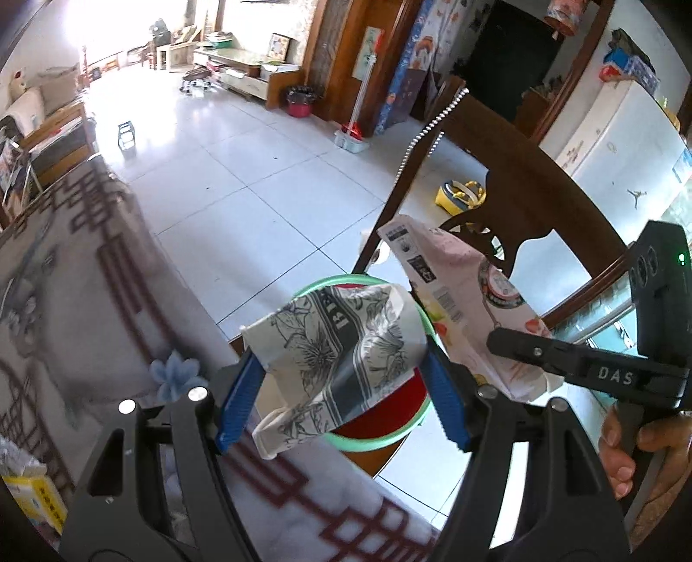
farthest of pixel 215,431 and pixel 254,68 - Pixel 254,68
pixel 347,412 vs pixel 315,95 nearer - Pixel 347,412
pixel 188,166 depth estimate - 1.44 meters
pixel 306,270 depth from viewpoint - 1.22 meters
Euclidean pixel 254,68–pixel 306,270 - 2.17 meters
real distance pixel 315,95 to pixel 179,212 - 1.56 meters
pixel 179,212 depth - 1.22 meters
